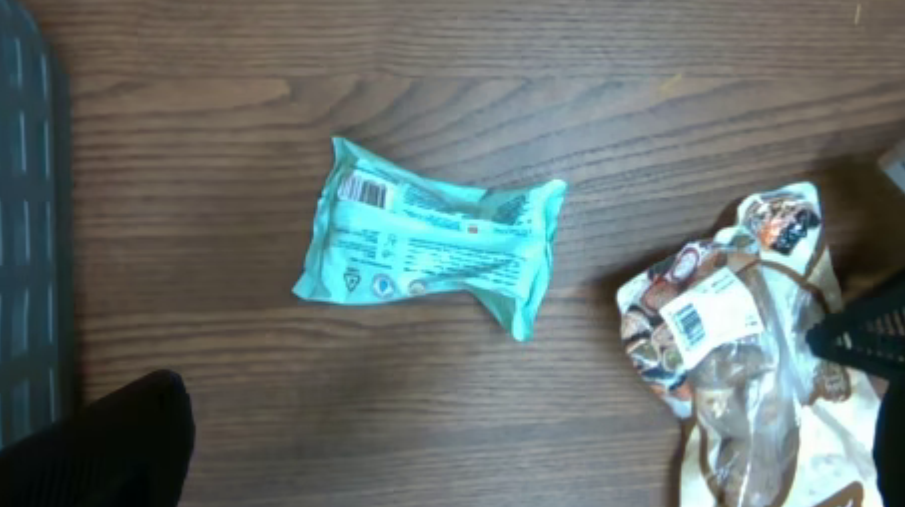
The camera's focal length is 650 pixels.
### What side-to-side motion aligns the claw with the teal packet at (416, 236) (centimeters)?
left: 5.4

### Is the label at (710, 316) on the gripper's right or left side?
right

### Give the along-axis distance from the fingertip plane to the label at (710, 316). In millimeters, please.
212

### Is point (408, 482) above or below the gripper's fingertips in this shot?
below

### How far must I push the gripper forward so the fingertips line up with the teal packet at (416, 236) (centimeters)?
21.0

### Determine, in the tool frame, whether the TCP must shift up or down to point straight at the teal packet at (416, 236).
down

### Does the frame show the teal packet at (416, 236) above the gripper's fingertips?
yes

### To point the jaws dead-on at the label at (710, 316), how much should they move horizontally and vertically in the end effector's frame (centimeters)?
right: 10.0, then down: 14.9

